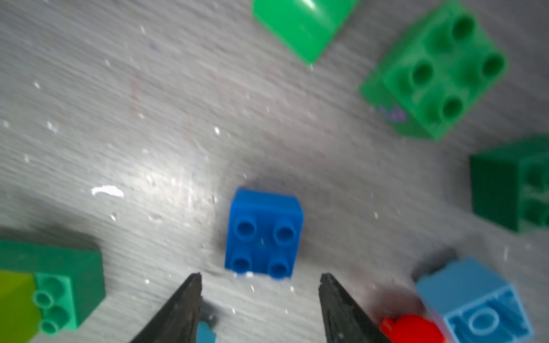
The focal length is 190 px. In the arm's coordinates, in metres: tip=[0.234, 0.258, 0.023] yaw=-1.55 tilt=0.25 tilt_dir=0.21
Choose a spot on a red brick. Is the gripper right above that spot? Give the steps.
Red brick: pixel (412, 327)
Going straight down, the gripper lands at: (267, 262)
Offset right in the picture ≈ 0.081 m
Offset up in the picture ≈ -0.031 m
Picture right, in the arm's axes = (cos(yaw), sin(yaw)) = (cos(-1.55), sin(-1.55)) = (0.021, -1.000)
Picture up, in the arm's axes = (-sin(yaw), cos(yaw)) = (1.000, 0.021)
Move = offset right * picture right + offset up * picture up = 0.081 * (0.021, -1.000) + (-0.031) * (1.000, 0.021) = (-0.029, -0.082) m
Target = tip + move = (0.234, 0.258) + (-0.029, -0.082) = (0.205, 0.176) m
Distance to move = sqrt((-0.029)^2 + (-0.082)^2) = 0.087 m
Lined up (within 0.02 m)? 0.087 >= 0.02, so no
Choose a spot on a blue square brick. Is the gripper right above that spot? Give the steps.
Blue square brick: pixel (265, 235)
Going straight down, the gripper lands at: (267, 262)
Offset right in the picture ≈ 0.000 m
Offset up in the picture ≈ 0.028 m
Picture right, in the arm's axes = (cos(yaw), sin(yaw)) = (cos(-1.55), sin(-1.55)) = (0.021, -1.000)
Picture up, in the arm's axes = (-sin(yaw), cos(yaw)) = (1.000, 0.021)
Move = offset right * picture right + offset up * picture up = 0.000 * (0.021, -1.000) + 0.028 * (1.000, 0.021) = (0.028, 0.001) m
Target = tip + move = (0.234, 0.258) + (0.028, 0.001) = (0.262, 0.259) m
Distance to move = sqrt(0.028^2 + 0.001^2) = 0.028 m
Lined up (within 0.02 m)? 0.028 >= 0.02, so no
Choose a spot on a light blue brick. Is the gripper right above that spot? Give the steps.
Light blue brick: pixel (478, 303)
Going straight down, the gripper lands at: (267, 262)
Offset right in the picture ≈ 0.096 m
Offset up in the picture ≈ -0.001 m
Picture right, in the arm's axes = (cos(yaw), sin(yaw)) = (cos(-1.55), sin(-1.55)) = (0.021, -1.000)
Picture up, in the arm's axes = (-sin(yaw), cos(yaw)) = (1.000, 0.021)
Move = offset right * picture right + offset up * picture up = 0.096 * (0.021, -1.000) + (-0.001) * (1.000, 0.021) = (0.001, -0.096) m
Target = tip + move = (0.234, 0.258) + (0.001, -0.096) = (0.235, 0.162) m
Distance to move = sqrt(0.001^2 + (-0.096)^2) = 0.096 m
Lined up (within 0.02 m)? 0.096 >= 0.02, so no
